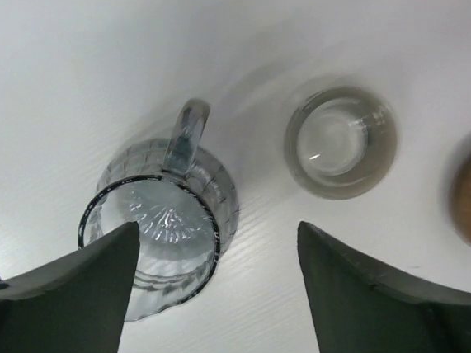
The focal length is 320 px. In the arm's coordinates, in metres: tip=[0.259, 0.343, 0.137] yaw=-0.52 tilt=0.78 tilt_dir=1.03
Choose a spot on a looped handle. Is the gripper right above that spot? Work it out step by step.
Looped handle: pixel (180, 153)
Where the gripper would land: (216, 198)
Offset right in the picture ≈ -0.020 m
Offset up in the picture ≈ 0.035 m
Picture right, in the arm's axes = (cos(yaw), sin(yaw)) = (cos(-0.52), sin(-0.52)) = (0.868, -0.497)
Picture up, in the arm's axes = (-sin(yaw), cos(yaw)) = (0.497, 0.868)
Move = offset right × picture right + offset up × picture up = -0.020 × (0.868, -0.497) + 0.035 × (0.497, 0.868) = (0.000, 0.040) m
Target = tip + move = (0.259, 0.343) + (0.000, 0.040) = (0.259, 0.383) m
Length of the move = √(0.000² + 0.040²) = 0.040 m
Lined up (within 0.02 m)? 0.040 ≥ 0.02, so no
